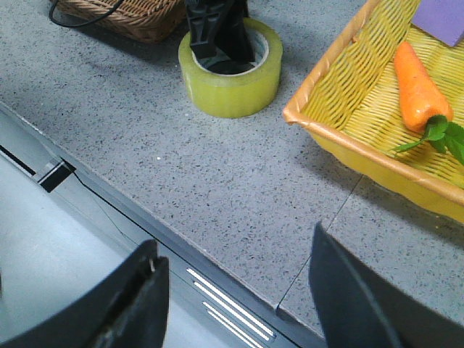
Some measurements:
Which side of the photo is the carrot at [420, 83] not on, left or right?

left

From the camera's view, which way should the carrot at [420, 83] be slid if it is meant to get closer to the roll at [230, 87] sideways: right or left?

left

